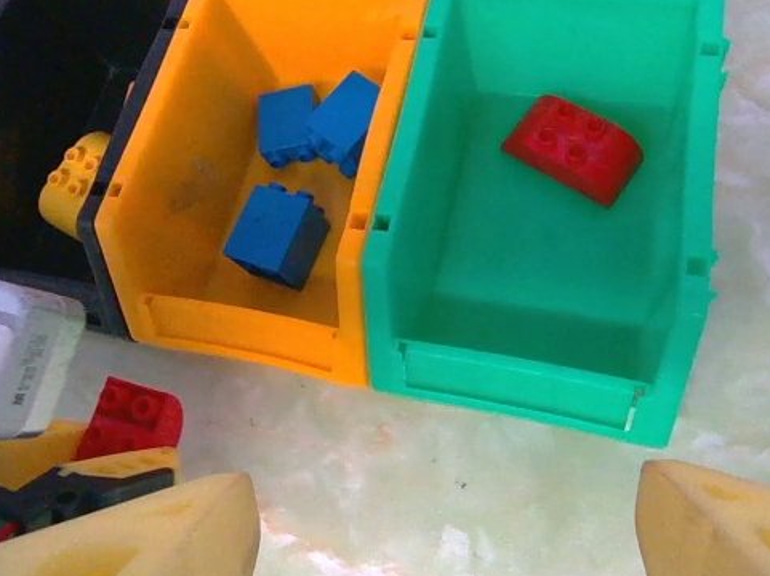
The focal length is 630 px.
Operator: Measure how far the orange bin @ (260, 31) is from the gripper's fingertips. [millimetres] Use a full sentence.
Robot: From the end effector fingertips to the orange bin @ (260, 31) it is 294 millimetres.
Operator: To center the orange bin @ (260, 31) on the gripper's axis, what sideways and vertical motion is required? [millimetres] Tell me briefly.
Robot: It's 93 millimetres left and 41 millimetres up.
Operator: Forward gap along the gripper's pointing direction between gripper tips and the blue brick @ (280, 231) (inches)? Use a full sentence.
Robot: Measured along the approach axis, the fingertips are short of the blue brick @ (280, 231) by 8.0 inches.
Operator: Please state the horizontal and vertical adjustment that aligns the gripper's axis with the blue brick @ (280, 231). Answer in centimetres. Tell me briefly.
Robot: Move the gripper 7.4 centimetres left and 4.2 centimetres down.
